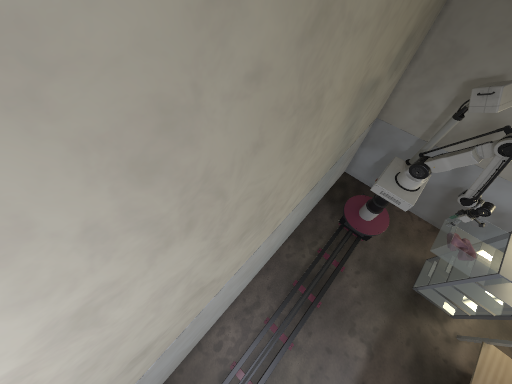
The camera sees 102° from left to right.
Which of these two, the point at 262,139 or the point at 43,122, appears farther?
the point at 262,139

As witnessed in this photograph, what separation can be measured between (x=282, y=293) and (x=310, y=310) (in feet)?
0.972

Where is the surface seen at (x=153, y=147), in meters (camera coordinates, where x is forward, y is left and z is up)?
(0.312, 0.155, 0.067)

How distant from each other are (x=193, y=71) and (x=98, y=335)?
2.115 feet

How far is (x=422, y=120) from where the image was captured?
1.815 m

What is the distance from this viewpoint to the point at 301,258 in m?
2.254

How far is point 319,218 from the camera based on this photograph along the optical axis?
249.1 centimetres

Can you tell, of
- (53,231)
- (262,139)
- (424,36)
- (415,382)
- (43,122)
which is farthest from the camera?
(415,382)

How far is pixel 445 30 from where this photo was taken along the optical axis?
1384mm

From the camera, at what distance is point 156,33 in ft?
0.749

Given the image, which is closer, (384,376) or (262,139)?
(262,139)

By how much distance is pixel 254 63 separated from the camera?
36.7 cm

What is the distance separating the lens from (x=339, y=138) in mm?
1305

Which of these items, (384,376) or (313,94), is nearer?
(313,94)

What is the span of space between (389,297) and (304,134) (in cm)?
213.1

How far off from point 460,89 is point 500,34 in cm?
33.9

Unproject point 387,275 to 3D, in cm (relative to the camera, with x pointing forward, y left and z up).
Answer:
(215.7, -137.4, -87.2)

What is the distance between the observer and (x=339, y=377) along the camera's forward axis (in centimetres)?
175.0

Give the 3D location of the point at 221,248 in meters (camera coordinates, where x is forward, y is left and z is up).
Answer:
(0.830, 0.139, -0.227)

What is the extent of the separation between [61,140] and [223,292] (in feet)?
4.525

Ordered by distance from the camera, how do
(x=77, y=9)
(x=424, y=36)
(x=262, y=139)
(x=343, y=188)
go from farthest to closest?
(x=343, y=188) > (x=424, y=36) > (x=262, y=139) > (x=77, y=9)

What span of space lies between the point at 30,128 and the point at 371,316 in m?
2.540

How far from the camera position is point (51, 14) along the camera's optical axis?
0.545 ft
